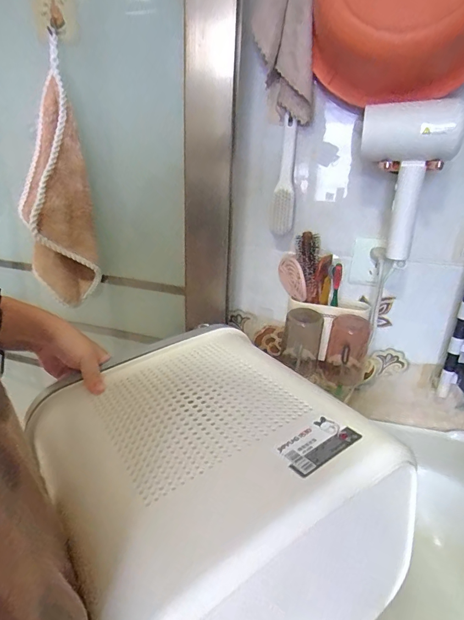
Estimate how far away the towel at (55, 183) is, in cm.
59.9
